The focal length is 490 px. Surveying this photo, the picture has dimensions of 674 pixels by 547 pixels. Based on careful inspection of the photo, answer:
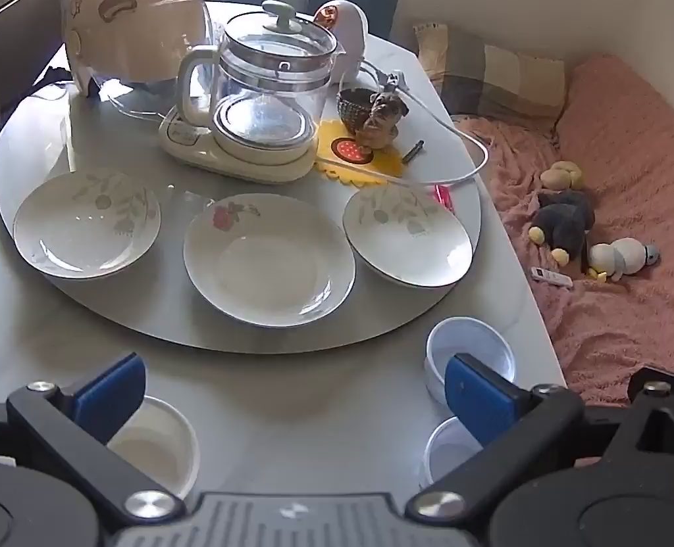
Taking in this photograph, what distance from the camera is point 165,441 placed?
461 millimetres

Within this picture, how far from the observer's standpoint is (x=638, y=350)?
1262 millimetres

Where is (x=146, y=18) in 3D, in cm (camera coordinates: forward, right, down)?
(62.5, -27.5, -37.5)

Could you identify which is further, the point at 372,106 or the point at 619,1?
the point at 619,1

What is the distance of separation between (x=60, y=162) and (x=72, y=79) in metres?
0.249

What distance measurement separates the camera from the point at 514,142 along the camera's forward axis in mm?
1831

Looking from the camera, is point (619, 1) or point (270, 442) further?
point (619, 1)

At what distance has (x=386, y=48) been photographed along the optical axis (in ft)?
3.982

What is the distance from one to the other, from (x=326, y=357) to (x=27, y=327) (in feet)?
1.149

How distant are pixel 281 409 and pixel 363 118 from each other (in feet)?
1.660

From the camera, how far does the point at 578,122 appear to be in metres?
1.867

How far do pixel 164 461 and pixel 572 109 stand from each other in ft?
6.806

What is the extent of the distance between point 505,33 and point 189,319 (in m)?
1.936

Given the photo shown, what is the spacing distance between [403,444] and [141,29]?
0.663 metres

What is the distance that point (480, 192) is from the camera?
879 mm

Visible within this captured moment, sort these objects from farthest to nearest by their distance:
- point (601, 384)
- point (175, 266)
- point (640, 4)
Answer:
1. point (640, 4)
2. point (601, 384)
3. point (175, 266)

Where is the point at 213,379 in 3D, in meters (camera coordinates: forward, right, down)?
(0.521, -0.132, 0.116)

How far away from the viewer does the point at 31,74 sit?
1533 millimetres

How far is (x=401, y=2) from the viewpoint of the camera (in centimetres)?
178.0

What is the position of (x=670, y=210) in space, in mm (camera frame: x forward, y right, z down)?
(1426, 1153, -196)

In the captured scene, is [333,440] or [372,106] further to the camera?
[372,106]

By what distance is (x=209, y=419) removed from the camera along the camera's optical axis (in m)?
0.491

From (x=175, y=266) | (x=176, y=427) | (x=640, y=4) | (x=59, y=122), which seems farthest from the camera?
(x=640, y=4)
